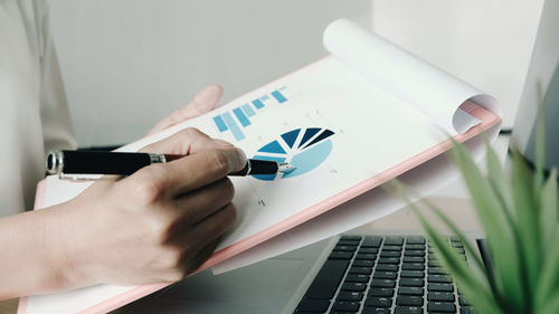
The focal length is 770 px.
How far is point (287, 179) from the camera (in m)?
0.495
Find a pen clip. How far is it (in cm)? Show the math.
Pixel: (78, 177)
Edges: (58, 177), (100, 178)
Size in pixels = sqrt((100 - 58)^2 + (178 - 177)^2) = 42 px
True size ≈ 2.5 cm
Depth = focal length * true size / size in pixels = 770 * 2.5 / 42 = 45.8 cm
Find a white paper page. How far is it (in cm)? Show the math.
Pixel: (359, 209)
Edges: (216, 274), (498, 131)
Size in pixels = sqrt((498 - 216)^2 + (274 - 131)^2) = 316 px
True size ≈ 20.2 cm
Depth = focal length * true size / size in pixels = 770 * 20.2 / 316 = 49.2 cm
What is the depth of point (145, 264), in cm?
43.5
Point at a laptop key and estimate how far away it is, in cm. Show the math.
Pixel: (328, 279)
Edges: (312, 297), (343, 260)
Size in pixels = sqrt((343 - 312)^2 + (297 - 260)^2) = 48 px
True size ≈ 3.3 cm
Depth = focal length * true size / size in pixels = 770 * 3.3 / 48 = 52.9 cm
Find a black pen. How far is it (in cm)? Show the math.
Pixel: (138, 162)
Edges: (46, 162), (294, 167)
Size in pixels = sqrt((294 - 46)^2 + (167 - 162)^2) = 248 px
True size ≈ 14.2 cm
Depth = focal length * true size / size in pixels = 770 * 14.2 / 248 = 44.1 cm
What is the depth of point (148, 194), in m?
0.414
